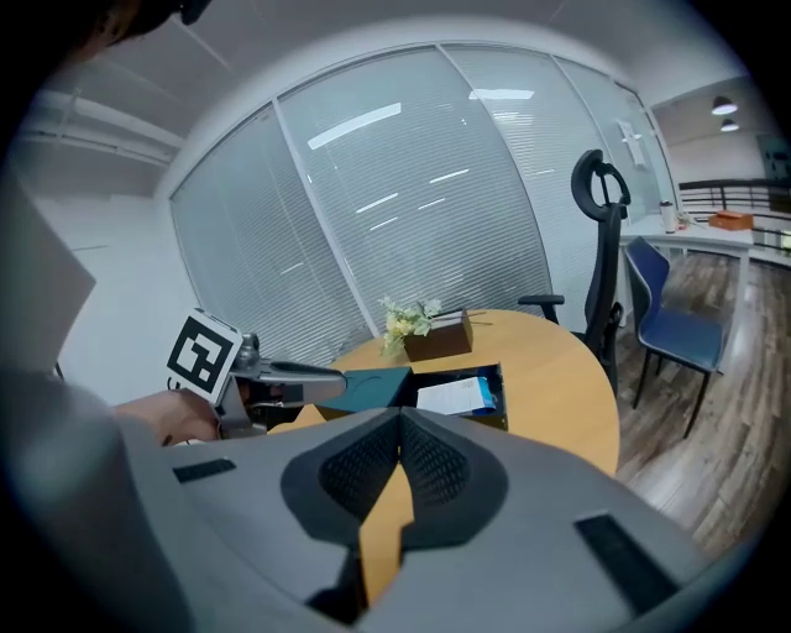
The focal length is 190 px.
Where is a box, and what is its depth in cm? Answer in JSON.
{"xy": [449, 336], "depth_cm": 50.7}
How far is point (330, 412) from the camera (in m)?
0.42
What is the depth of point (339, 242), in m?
0.89
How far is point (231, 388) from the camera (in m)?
0.13
